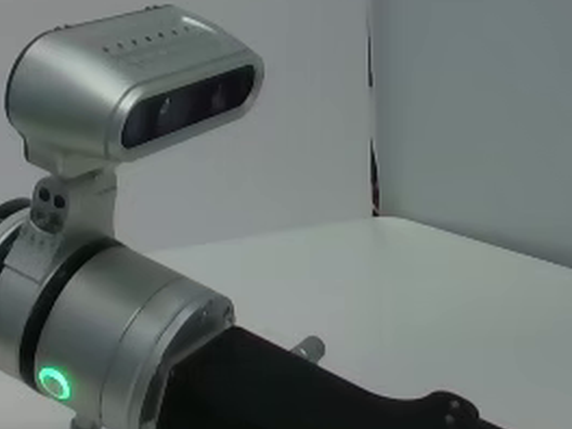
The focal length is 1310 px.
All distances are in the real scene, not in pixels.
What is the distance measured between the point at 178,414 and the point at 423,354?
0.306 metres

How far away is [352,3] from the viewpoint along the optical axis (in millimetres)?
1011

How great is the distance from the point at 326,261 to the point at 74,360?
501 millimetres

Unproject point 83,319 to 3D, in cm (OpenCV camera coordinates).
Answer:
(-6.4, 3.3, 42.0)

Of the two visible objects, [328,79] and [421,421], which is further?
[328,79]

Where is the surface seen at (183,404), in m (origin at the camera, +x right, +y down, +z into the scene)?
(-0.032, 0.059, 0.411)

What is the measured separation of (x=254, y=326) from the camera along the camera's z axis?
2.497 ft

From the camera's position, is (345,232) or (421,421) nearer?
(421,421)

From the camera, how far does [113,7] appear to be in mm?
911

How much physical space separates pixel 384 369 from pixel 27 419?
0.179 meters

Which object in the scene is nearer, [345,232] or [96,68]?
[96,68]

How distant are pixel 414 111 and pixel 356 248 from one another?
0.125 meters

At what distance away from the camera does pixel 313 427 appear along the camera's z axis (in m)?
0.394

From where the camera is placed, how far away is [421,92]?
3.257 feet

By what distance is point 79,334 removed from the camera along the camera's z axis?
1.375ft

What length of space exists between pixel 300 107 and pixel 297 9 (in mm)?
74

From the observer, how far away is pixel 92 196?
42.8 cm

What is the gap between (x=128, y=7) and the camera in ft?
3.008

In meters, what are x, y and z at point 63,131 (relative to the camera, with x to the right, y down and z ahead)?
(-0.066, -0.025, 0.395)

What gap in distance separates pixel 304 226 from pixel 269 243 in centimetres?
5.9

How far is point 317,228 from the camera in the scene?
3.329 feet
